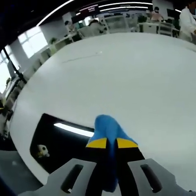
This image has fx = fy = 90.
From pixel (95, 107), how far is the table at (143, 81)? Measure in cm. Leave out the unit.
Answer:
15.4
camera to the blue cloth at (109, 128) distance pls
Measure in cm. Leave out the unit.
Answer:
11.7
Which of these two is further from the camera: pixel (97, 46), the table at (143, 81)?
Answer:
pixel (97, 46)
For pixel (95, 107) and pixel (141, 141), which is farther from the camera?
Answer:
pixel (95, 107)
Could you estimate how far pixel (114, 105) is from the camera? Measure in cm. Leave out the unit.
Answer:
20.4
